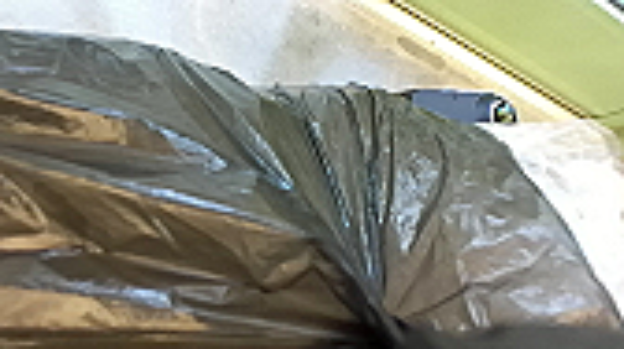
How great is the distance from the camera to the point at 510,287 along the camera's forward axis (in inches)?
4.88

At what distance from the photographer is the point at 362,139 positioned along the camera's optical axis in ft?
0.464

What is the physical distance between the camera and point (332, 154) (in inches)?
5.27

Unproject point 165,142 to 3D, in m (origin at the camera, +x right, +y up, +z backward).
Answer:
(-0.055, 0.012, -0.126)

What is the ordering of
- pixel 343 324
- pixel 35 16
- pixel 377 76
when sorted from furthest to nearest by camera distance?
pixel 377 76 → pixel 35 16 → pixel 343 324

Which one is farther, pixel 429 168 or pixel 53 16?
pixel 53 16

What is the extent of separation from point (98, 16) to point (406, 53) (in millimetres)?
779

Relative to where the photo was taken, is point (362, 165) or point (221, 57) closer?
point (362, 165)

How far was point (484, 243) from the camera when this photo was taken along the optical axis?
5.08 inches

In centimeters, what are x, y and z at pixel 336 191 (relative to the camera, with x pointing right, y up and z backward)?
(0.9, -0.6, -12.6)

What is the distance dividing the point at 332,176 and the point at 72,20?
2.737 ft

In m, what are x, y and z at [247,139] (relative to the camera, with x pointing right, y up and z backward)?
(-0.025, 0.014, -0.131)

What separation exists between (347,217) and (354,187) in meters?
0.013

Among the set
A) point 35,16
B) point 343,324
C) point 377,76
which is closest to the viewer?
point 343,324

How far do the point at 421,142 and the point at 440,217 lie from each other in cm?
3.6

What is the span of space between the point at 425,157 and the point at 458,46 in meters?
1.085

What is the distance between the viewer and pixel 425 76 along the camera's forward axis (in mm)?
994

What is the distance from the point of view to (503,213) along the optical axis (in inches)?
5.48

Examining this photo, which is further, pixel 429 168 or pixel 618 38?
pixel 618 38

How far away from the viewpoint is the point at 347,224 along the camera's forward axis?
0.120 metres

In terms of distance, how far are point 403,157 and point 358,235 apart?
4.1 centimetres

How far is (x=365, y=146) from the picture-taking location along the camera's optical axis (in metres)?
0.140

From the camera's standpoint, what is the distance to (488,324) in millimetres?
121
